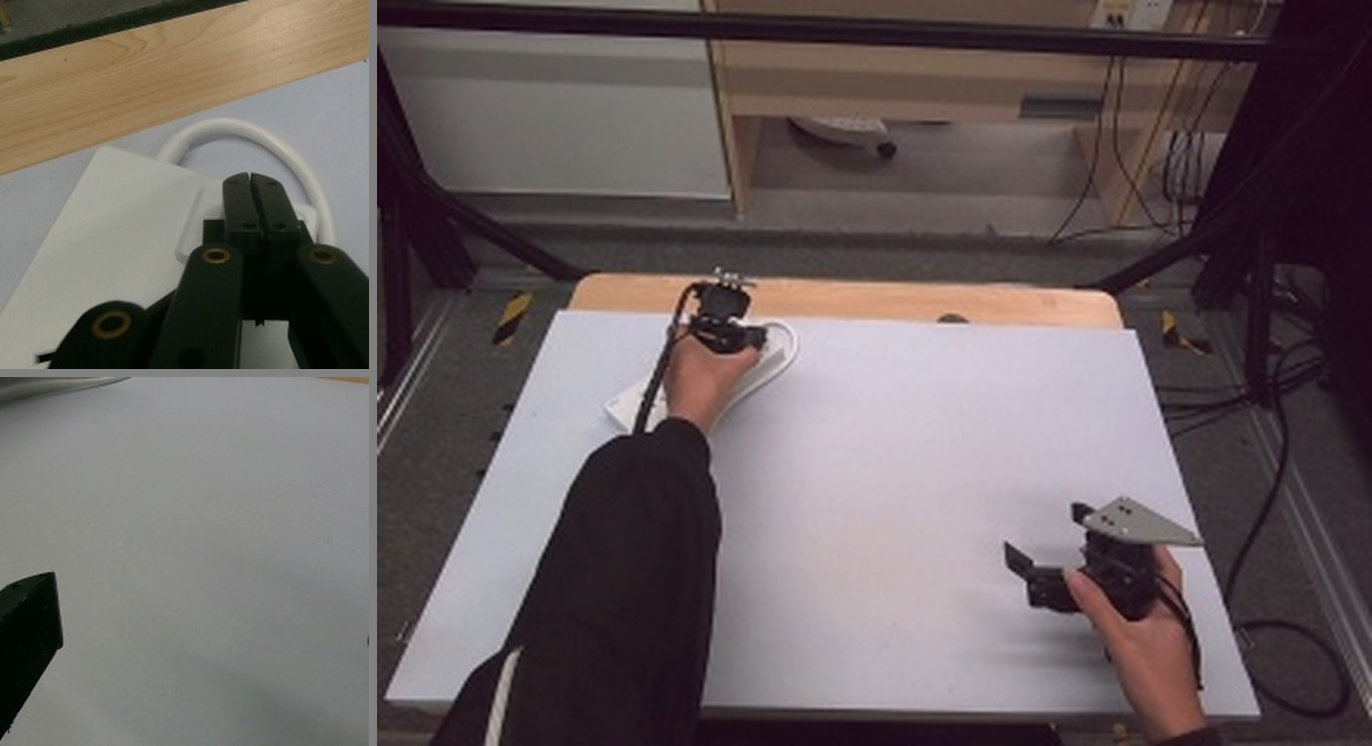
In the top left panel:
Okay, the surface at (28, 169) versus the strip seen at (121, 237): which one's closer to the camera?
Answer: The strip seen at (121, 237), I think.
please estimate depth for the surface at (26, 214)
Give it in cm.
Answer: 14.5 cm.
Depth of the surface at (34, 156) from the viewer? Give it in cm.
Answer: Roughly 18.5 cm from the viewpoint.
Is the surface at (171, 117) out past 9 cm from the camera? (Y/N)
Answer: Y.
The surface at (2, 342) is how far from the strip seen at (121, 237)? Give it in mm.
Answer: My estimate is 44 mm.
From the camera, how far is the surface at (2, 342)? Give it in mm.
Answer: Looks like 100 mm.
